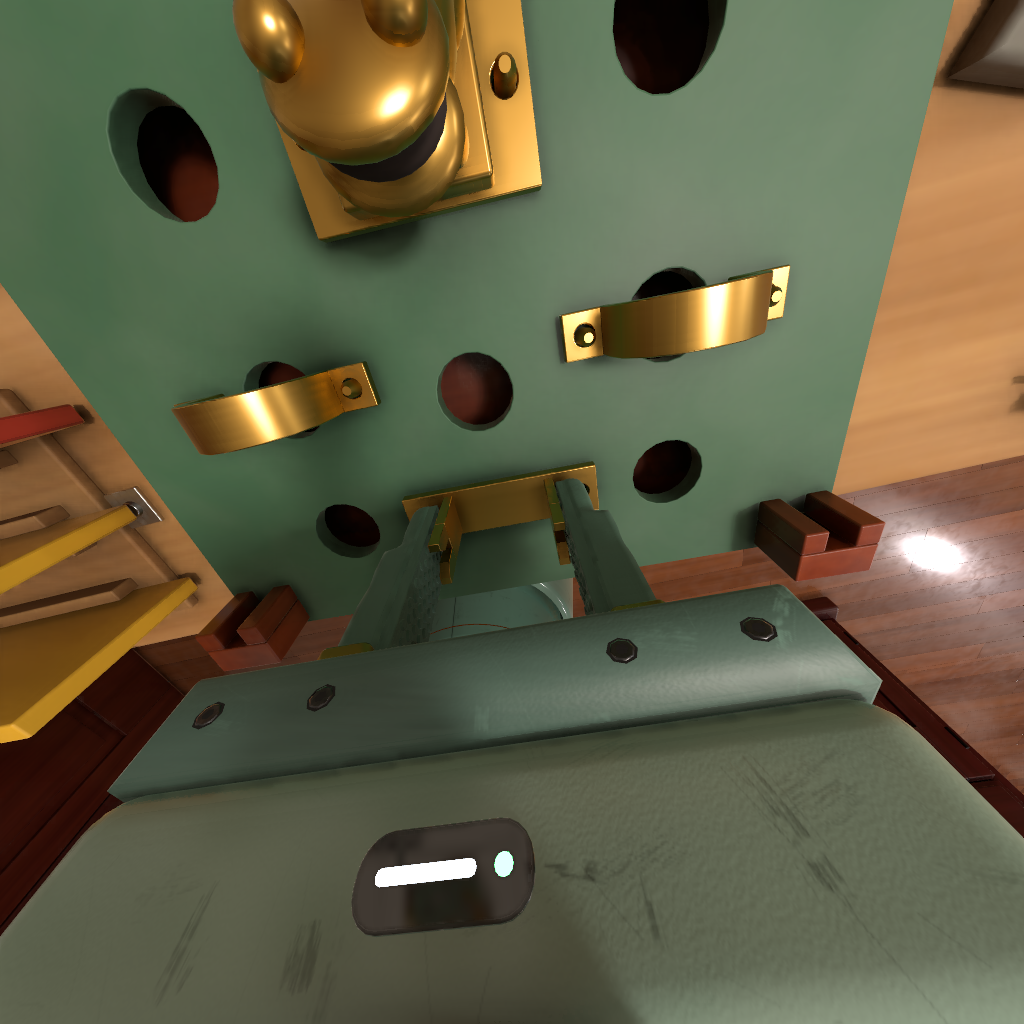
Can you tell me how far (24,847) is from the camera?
102.0 cm

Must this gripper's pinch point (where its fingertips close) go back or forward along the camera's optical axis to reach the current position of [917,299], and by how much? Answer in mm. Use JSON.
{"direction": "forward", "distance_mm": 21}

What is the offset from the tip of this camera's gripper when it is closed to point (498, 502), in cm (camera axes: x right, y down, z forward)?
(-0.1, -0.5, 0.6)

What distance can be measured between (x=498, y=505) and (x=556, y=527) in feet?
0.143

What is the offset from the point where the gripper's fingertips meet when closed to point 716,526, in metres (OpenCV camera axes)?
(0.103, 0.006, 0.021)

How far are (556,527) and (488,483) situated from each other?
0.045 m

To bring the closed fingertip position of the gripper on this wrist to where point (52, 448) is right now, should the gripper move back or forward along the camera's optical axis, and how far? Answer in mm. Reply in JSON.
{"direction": "forward", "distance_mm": 44}

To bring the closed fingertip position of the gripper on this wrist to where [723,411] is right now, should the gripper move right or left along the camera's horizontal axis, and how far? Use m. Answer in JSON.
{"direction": "right", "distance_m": 0.091}

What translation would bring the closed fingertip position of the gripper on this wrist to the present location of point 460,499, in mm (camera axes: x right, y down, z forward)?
(-18, -6, 5)

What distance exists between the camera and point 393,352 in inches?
5.33

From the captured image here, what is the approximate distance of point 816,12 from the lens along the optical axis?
3.82 inches

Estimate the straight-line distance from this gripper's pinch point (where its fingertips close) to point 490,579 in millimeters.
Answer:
49

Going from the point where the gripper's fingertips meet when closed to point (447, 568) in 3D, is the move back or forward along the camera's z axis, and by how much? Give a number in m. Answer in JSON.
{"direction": "back", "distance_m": 0.019}

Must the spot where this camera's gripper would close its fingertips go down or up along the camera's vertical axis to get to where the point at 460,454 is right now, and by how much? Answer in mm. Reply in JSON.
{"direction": "up", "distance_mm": 25}

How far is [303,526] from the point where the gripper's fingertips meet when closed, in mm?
96

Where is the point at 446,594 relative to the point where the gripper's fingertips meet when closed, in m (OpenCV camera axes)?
(-0.030, 0.043, 0.039)

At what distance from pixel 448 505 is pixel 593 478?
6.2 cm

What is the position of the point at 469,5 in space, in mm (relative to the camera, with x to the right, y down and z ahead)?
(-11, -129, 92)

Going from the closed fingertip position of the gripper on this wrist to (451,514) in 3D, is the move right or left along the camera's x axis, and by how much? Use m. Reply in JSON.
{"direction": "left", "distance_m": 0.020}

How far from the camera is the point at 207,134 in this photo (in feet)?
0.350
